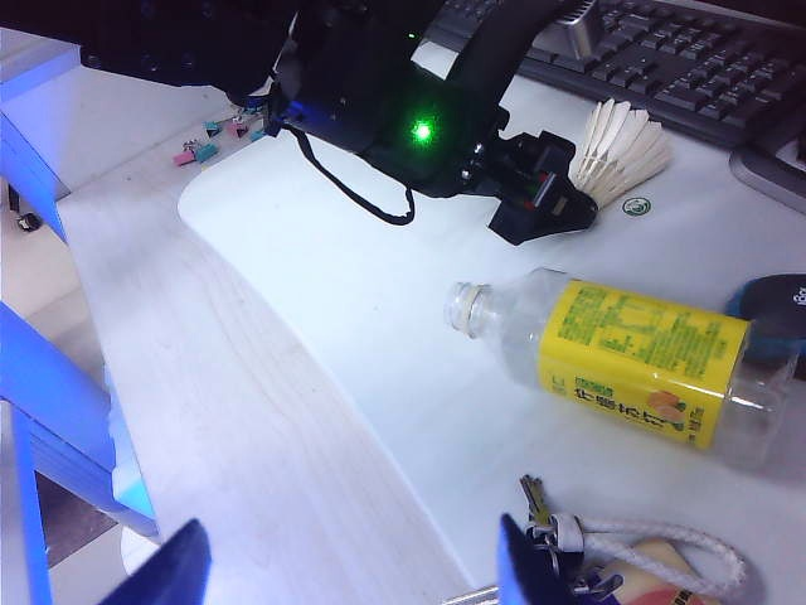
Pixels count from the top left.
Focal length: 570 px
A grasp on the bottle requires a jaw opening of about 0.06 m.
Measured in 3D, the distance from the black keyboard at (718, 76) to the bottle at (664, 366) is 0.29 m.
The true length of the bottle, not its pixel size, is 0.18 m.
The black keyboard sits 0.43 m from the camera.
